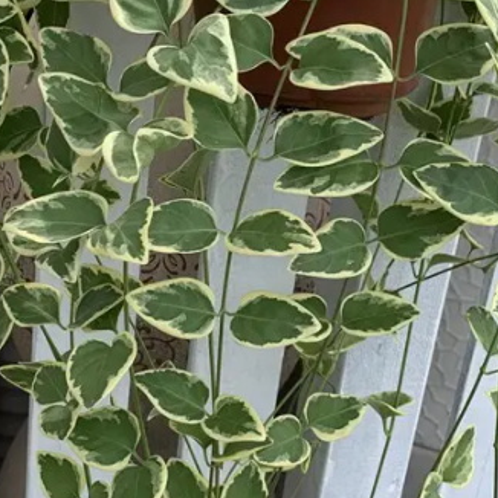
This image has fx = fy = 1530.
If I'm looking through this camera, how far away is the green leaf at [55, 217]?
78.9 cm.

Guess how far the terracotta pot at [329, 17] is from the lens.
83.8 cm.

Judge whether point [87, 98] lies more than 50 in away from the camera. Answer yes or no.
No.

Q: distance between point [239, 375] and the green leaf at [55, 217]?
38.0 cm.

